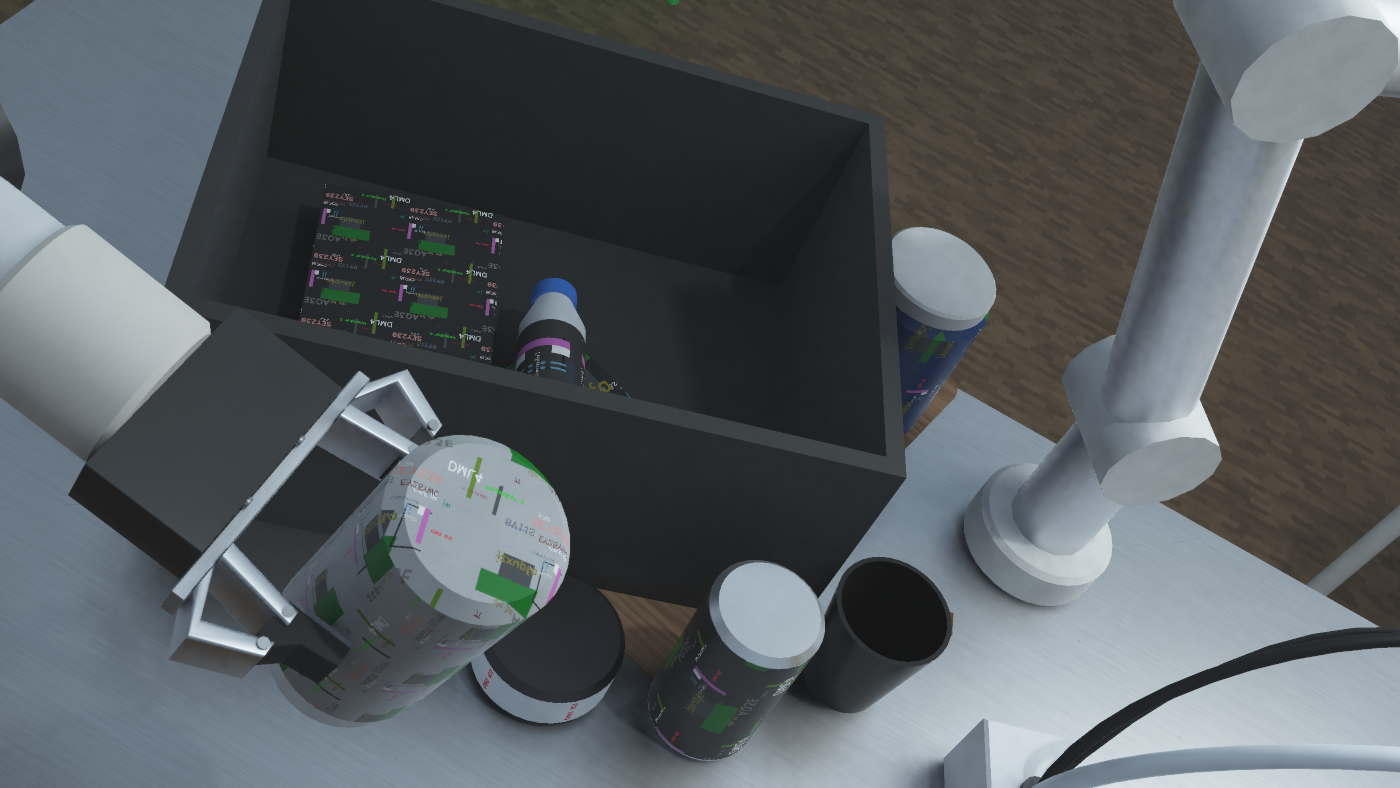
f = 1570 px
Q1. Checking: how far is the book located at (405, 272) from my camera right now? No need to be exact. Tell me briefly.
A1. Approximately 40 in.

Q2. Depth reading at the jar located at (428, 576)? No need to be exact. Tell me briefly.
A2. The camera is 21 in from the jar located at (428, 576).

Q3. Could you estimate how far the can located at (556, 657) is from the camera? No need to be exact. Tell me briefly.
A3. Approximately 35 in.

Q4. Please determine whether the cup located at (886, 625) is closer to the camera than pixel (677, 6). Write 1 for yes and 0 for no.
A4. 1

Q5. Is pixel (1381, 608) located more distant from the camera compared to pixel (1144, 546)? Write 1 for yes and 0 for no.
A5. 1

